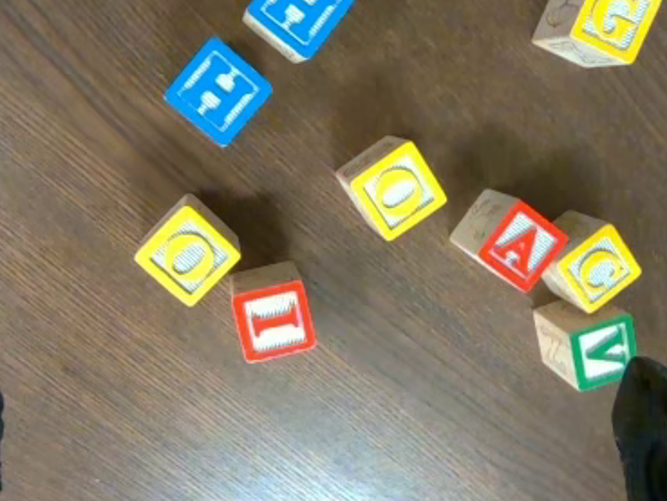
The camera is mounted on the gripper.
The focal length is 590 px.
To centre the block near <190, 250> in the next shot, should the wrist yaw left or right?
left
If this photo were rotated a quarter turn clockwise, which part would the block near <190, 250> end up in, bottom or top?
top
